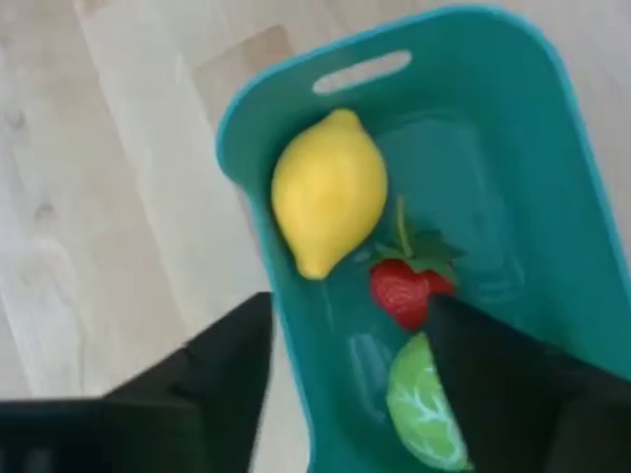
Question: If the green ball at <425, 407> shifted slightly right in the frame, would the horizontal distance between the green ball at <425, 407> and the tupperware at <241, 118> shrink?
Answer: no

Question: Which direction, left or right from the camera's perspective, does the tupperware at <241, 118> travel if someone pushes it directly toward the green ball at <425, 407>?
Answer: right

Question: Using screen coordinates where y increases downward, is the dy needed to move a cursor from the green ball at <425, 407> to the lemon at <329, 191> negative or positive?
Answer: negative

